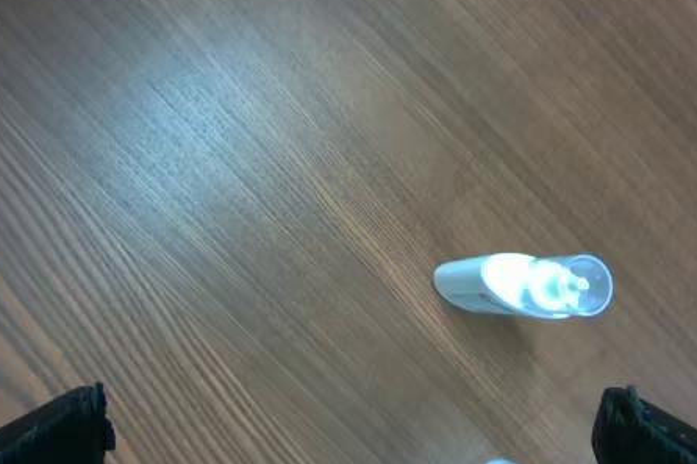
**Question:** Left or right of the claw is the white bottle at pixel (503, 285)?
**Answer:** Right

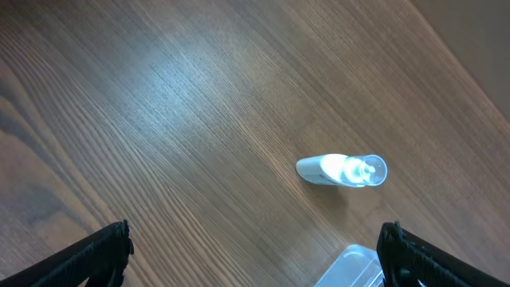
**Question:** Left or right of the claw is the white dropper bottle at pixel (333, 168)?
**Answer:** Right

